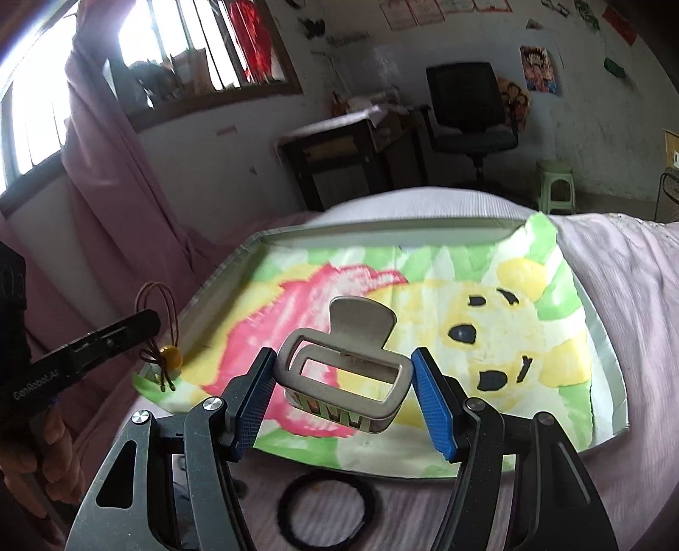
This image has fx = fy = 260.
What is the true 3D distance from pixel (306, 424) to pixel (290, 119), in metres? approx 1.209 m
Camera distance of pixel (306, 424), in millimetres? Somewhere near 140 mm.
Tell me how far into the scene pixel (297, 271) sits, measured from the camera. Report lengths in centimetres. The camera is 28.4 cm from pixel (297, 271).
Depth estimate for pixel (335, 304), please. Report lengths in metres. The depth is 0.120 m.
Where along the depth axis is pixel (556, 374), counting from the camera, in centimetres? 12.0 cm from the camera.
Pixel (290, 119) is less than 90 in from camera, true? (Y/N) Y.
